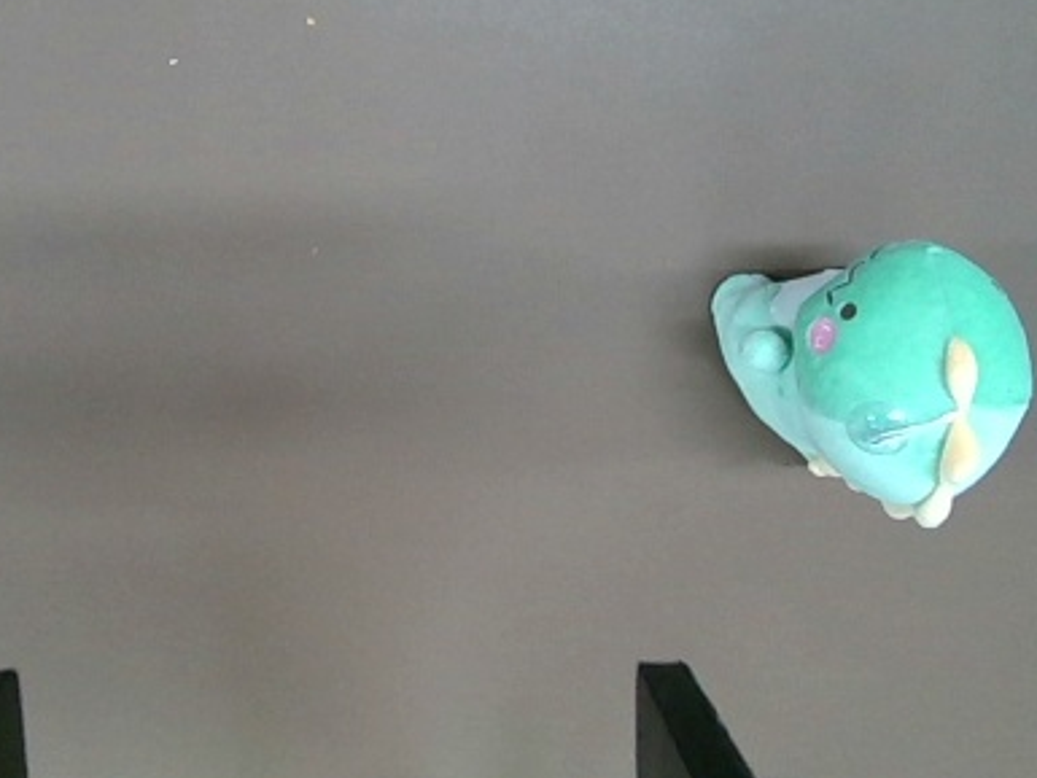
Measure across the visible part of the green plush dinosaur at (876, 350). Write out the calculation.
True size ≈ 13.2 cm
Opposite edges: (800, 277), (996, 463)
Size in the image = √((996 − 800)² + (463 − 277)²) = 270 px
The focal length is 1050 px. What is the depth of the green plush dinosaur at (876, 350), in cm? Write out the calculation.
Depth = focal length × true size / size in the image = 1050 × 13.2 / 270 = 51.3 cm
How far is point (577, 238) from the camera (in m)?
0.627
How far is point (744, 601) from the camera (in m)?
0.677
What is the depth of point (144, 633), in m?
0.693
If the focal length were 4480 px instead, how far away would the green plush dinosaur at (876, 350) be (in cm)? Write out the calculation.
Depth = focal length × true size / size in the image = 4480 × 13.2 / 270 = 219.0 cm
